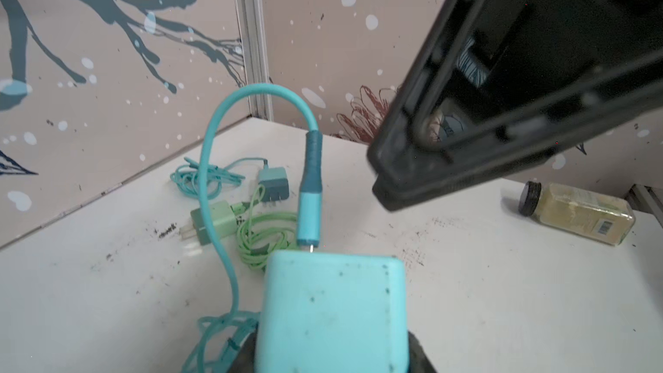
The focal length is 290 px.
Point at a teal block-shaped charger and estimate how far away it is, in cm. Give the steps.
Pixel: (330, 353)
Opposite edges: (256, 345), (408, 355)
Apparent size = √((408 − 256)² + (355 − 345)²) = 152 px
Actual size ≈ 3.9 cm
Depth = focal length × actual size ÷ apparent size = 290 × 3.9 ÷ 152 = 7.4 cm
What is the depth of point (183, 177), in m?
0.431
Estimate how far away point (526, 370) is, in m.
0.238
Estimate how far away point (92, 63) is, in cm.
42.1
